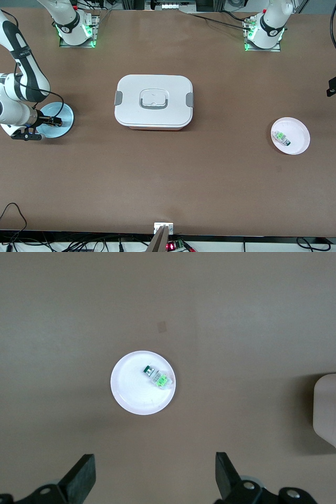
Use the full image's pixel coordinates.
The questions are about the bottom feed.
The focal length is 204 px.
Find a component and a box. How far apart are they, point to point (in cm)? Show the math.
Component: at (157, 377), depth ≈ 56.2 cm
Box: at (326, 409), depth ≈ 52.9 cm
Gap across the image ≈ 45.3 cm
Depth gap = 56.2 − 52.9 = 3.3 cm
Straight-line distance = √(gap across the image² + depth gap²) = √(45.3² + 3.3²) = 45.4 cm
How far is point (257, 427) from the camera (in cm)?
61.2
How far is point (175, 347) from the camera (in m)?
0.578
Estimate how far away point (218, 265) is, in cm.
54.7
